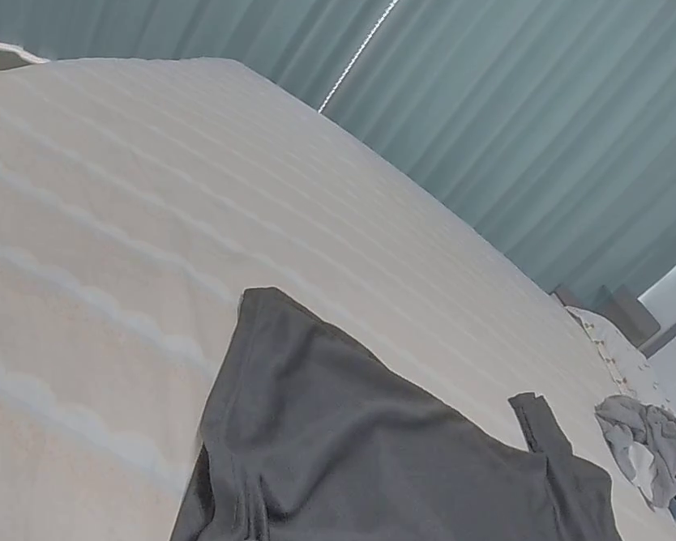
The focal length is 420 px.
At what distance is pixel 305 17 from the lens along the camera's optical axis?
1441mm

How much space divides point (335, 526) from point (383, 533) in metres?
0.03

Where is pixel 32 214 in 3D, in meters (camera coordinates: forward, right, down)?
(0.246, -0.205, -0.049)

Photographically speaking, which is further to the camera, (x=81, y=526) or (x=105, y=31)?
(x=105, y=31)

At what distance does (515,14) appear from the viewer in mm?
1405

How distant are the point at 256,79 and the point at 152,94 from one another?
0.66 metres

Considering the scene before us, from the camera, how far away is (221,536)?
0.483 feet

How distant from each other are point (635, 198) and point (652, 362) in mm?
694

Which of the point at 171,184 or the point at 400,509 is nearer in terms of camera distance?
the point at 400,509

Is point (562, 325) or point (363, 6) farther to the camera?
point (363, 6)

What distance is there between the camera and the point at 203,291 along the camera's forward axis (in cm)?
29.4

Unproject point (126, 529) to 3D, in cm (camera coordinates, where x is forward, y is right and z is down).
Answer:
(13.6, -8.6, 10.4)

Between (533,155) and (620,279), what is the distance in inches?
31.54

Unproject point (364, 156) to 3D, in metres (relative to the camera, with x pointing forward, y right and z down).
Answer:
(1.177, 0.075, -0.313)

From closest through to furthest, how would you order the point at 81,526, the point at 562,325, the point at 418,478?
the point at 81,526
the point at 418,478
the point at 562,325

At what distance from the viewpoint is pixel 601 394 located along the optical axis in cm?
96.6

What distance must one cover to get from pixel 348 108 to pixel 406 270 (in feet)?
3.64

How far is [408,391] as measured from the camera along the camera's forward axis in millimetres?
330

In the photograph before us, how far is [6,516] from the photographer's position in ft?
0.35

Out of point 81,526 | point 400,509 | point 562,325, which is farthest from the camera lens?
point 562,325

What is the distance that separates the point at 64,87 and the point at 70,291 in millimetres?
359

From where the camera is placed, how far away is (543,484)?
1.249 ft

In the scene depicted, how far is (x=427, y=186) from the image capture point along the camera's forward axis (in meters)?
1.68
